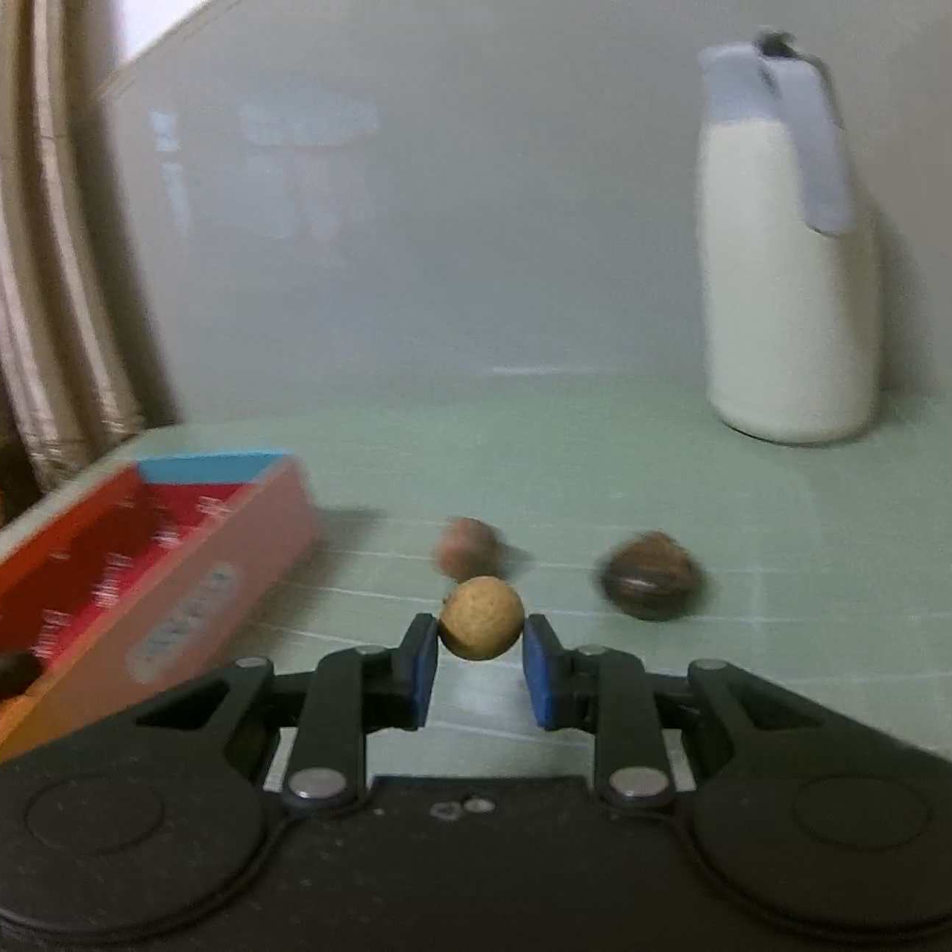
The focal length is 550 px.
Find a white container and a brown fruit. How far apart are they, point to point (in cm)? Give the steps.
White container: pixel (784, 220), depth ≈ 25.0 cm
Brown fruit: pixel (483, 616), depth ≈ 12.8 cm
Difference across the image ≈ 25.8 cm
Depth difference = 25.0 - 12.8 = 12.2 cm
Total distance = √(difference across the image² + depth difference²) = √(25.8² + 12.2²) = 28.5 cm
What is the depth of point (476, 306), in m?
0.490
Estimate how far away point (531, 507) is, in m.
0.313
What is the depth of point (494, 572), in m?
0.258
